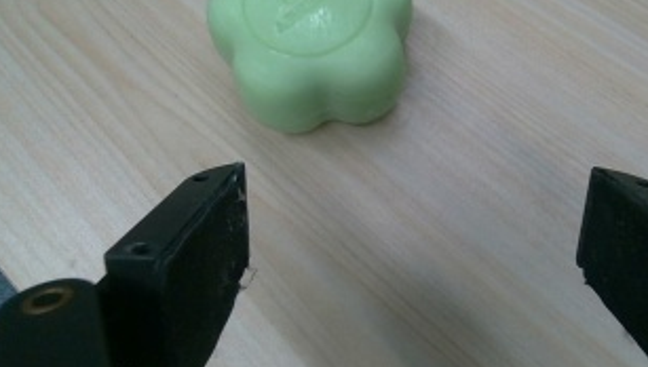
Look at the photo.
1. What depth does the camera see the green flower-shaped soap at <313, 30> at?
5.2 inches
2. From where this photo was taken, how far away is the surface at <442, 192>?
5.9 inches
3. How far is the table at <606, 39> from where the picture was taken?
6.3 inches
4. Is the distance from the camera to the surface at <355, 262> greater than the distance to the surface at <414, 9>? Return a boolean.
false
5. At what distance from the camera does the surface at <13, 112> appear?
7.0 inches
6. Tell me the distance from the viewpoint to the surface at <585, 36>.
6.3 inches
7. Tell me if the surface at <279, 334> is beyond 7.8 inches from the camera. Return a boolean.
false
